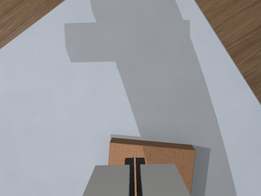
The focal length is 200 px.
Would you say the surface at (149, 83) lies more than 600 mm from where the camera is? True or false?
False

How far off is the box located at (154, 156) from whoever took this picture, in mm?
307 mm

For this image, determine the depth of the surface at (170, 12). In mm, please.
311 mm

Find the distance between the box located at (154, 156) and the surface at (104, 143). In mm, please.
88 mm

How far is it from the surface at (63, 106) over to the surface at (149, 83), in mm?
149 mm

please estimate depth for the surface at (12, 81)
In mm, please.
334 mm

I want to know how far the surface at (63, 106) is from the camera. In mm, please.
334 mm

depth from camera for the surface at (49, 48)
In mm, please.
326 mm

